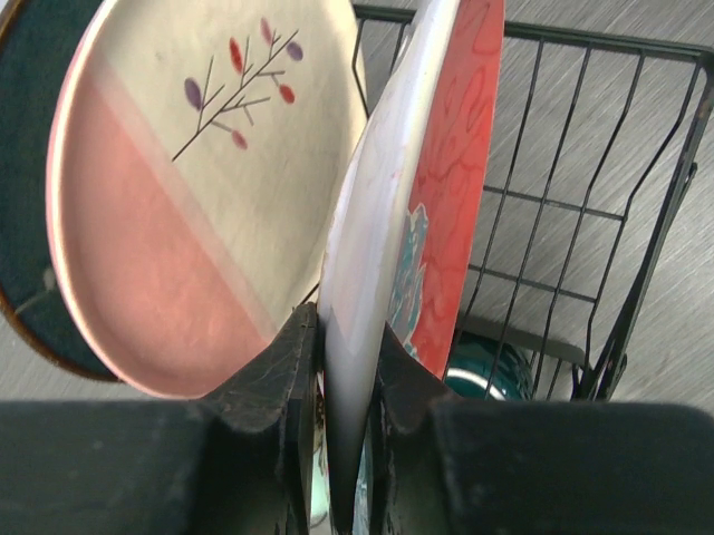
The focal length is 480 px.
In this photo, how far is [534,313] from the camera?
14.34 inches

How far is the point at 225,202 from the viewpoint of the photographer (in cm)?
21.3

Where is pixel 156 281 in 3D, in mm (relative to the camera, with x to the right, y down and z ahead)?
(-79, 5, 188)

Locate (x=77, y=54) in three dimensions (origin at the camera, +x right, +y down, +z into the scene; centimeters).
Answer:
(-8.1, -6.2, 13.8)

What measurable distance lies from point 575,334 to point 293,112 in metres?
0.26

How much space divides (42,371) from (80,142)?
513 mm

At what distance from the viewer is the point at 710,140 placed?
0.32 metres

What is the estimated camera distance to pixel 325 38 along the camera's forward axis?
24.5cm

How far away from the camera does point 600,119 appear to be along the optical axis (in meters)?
0.34

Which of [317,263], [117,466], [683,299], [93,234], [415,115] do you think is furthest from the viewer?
[683,299]

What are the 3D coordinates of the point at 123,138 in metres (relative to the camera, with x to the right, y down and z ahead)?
(-0.077, -0.042, 0.157)

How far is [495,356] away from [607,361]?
6.3 centimetres

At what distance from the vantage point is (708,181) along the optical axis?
32.3 centimetres

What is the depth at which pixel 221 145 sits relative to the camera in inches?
7.89

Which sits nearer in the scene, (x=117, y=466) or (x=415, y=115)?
(x=117, y=466)

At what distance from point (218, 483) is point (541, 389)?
1.194ft

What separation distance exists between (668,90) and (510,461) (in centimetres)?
37.9

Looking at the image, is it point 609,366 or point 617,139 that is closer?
point 609,366

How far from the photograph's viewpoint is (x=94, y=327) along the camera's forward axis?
16.2 cm

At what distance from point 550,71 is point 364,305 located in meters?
0.32

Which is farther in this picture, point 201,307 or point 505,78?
point 505,78

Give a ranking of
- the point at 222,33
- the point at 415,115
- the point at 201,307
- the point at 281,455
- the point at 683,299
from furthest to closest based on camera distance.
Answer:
the point at 683,299 > the point at 201,307 > the point at 222,33 > the point at 415,115 > the point at 281,455

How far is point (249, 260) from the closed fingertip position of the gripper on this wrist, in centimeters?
10.4

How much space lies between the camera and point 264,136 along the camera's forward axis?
22.4 centimetres

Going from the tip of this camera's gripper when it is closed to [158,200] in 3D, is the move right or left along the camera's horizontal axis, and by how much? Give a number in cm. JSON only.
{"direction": "left", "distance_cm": 6.9}

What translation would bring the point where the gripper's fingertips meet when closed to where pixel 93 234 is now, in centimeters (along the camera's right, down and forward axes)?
(-8.1, -2.8, 0.6)

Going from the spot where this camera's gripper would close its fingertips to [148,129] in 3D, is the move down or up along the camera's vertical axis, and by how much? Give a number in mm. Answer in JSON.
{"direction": "up", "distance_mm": 65}
